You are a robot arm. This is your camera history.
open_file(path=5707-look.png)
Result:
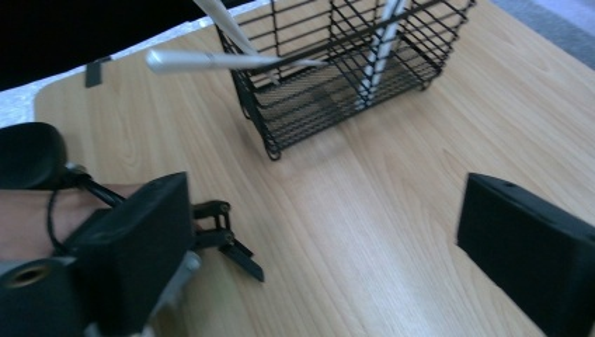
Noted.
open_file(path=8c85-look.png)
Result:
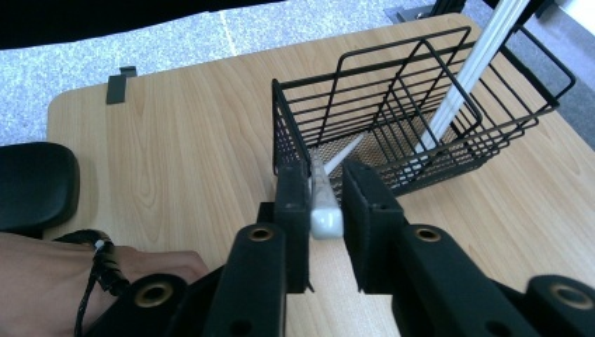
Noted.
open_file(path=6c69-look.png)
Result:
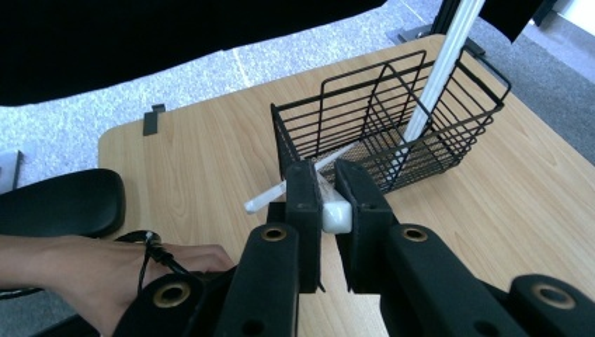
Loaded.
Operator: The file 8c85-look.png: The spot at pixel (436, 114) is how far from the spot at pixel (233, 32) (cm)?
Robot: 130.6 cm
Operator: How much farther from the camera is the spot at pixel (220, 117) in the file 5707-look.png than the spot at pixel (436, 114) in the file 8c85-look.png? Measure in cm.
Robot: 7.9 cm
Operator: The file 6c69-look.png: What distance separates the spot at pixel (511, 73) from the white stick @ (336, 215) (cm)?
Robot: 166.3 cm
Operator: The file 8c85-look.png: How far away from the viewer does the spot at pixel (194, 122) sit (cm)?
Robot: 35.9 cm
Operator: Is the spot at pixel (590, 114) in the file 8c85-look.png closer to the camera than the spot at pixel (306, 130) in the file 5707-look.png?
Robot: No
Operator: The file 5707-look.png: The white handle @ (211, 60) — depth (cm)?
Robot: 14.7 cm
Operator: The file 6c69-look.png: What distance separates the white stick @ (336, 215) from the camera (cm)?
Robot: 8.4 cm
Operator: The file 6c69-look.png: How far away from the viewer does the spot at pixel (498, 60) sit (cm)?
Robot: 141.6 cm
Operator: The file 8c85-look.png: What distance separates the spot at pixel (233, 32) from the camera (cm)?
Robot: 137.3 cm
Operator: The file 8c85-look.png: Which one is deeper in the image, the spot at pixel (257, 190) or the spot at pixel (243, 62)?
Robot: The spot at pixel (243, 62)
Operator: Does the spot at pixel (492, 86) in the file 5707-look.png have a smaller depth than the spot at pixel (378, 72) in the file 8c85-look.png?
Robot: Yes
